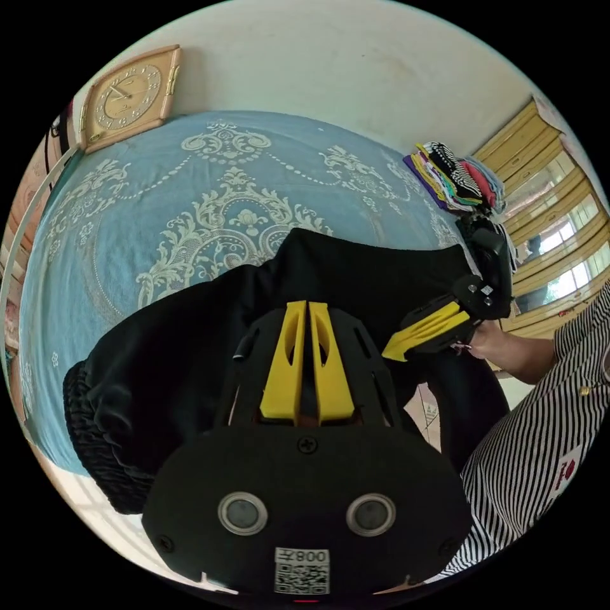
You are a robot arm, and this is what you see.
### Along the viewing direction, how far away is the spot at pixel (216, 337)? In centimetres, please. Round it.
19 cm

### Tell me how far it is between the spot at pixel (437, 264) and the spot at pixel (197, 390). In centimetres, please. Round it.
60 cm

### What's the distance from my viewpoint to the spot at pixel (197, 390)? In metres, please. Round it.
0.17 m

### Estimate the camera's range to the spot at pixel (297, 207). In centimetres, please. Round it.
33 cm

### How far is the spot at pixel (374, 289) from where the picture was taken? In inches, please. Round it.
12 in

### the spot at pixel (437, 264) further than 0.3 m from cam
Yes

